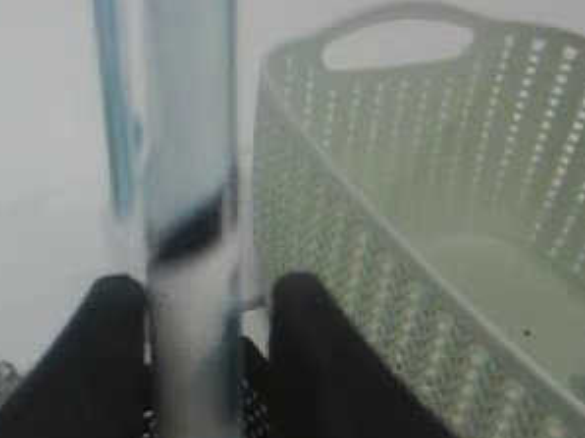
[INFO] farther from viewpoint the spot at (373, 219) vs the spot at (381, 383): the spot at (373, 219)
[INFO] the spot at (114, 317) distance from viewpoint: 10.5 cm
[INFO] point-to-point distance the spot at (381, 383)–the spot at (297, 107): 25.7 cm
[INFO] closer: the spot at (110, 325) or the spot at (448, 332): the spot at (110, 325)
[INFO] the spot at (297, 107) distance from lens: 34.5 cm
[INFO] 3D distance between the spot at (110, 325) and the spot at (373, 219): 15.8 cm
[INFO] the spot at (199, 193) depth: 9.7 cm
